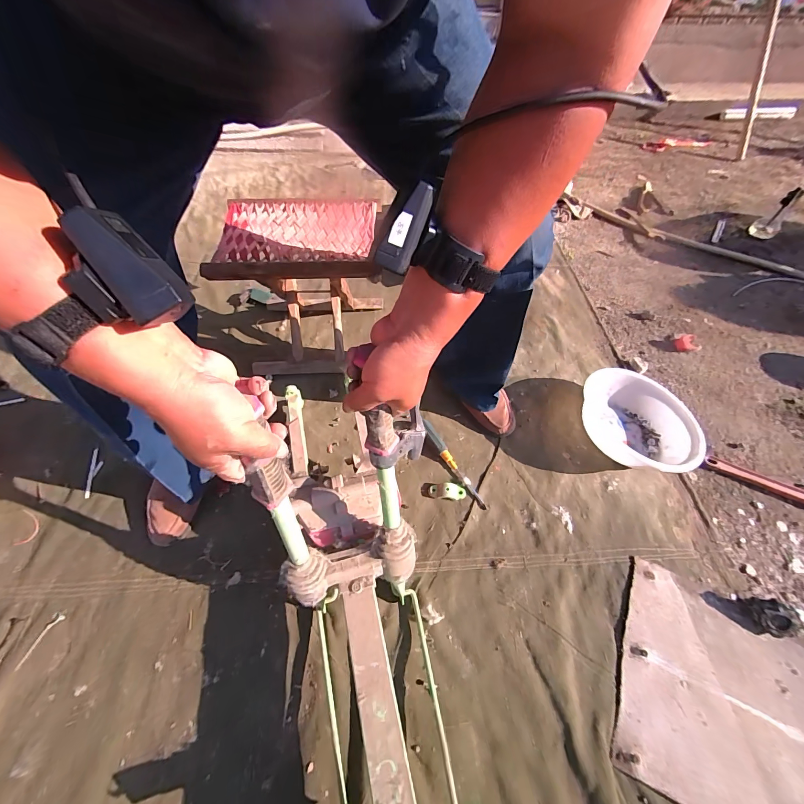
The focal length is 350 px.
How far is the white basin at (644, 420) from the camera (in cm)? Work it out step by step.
Opposite edges: (582, 423), (699, 424)
Real size ≈ 25.4 cm
Apparent size = sqrt((699 - 582)^2 + (424 - 423)^2) = 117 px
Distance from the camera = focal length * real size / apparent size = 350 * 25.4 / 117 = 76.0 cm
